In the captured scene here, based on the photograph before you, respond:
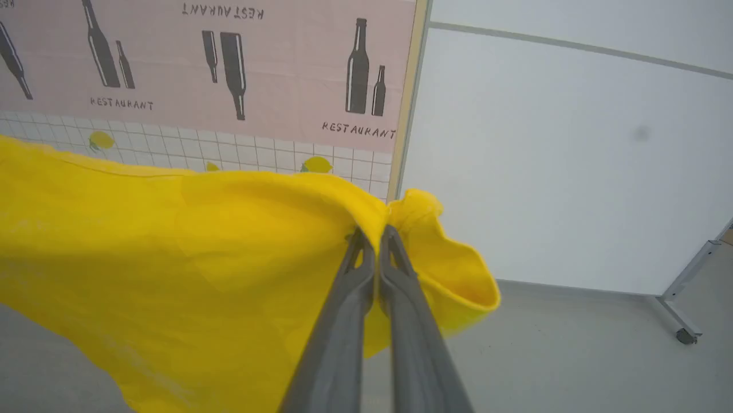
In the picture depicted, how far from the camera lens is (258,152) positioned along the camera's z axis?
720 millimetres

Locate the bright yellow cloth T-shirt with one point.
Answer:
(172, 240)

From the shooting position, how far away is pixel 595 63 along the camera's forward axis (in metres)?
0.678

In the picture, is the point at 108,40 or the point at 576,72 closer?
the point at 108,40

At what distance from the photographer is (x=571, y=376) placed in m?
0.874

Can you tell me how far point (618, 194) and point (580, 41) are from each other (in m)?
0.522

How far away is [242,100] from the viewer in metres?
0.654

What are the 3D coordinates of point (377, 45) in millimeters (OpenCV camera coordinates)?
(21, -328, 578)

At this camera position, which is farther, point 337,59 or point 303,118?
point 303,118

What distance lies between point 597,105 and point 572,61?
14.9cm

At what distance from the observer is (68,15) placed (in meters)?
0.574

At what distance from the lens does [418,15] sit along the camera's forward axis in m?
0.547

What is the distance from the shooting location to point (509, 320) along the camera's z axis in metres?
1.051

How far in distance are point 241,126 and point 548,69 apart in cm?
77.7

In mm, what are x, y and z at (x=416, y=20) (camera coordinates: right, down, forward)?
(98, -363, 551)

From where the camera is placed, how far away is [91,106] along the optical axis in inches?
26.82

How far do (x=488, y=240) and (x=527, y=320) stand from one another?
1.158 feet

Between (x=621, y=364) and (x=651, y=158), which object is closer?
(x=651, y=158)
